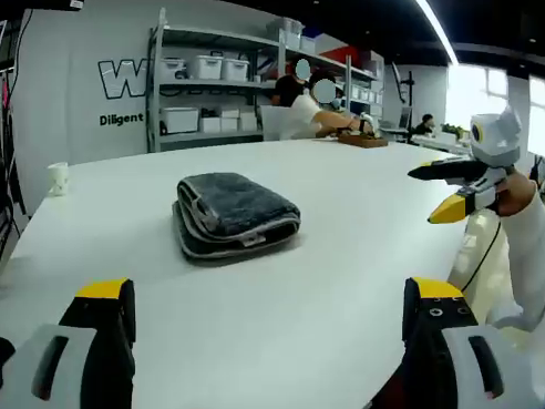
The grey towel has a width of 18.9 centimeters.
